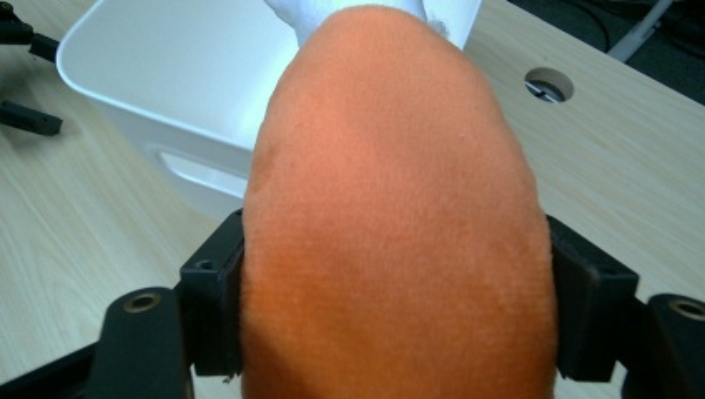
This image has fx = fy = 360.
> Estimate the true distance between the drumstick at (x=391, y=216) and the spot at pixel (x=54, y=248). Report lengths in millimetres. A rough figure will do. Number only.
329
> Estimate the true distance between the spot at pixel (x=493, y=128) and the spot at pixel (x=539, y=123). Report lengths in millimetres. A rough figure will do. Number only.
313
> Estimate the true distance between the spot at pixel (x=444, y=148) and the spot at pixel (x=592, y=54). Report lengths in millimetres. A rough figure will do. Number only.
431
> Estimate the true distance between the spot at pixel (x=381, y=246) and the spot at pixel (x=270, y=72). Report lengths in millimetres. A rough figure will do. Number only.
314
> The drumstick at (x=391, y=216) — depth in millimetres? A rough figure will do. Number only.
65
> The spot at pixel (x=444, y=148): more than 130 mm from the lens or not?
No
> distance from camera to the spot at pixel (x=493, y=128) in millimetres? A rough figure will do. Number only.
78
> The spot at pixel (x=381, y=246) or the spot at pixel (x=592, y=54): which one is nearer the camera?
spot at pixel (x=381, y=246)
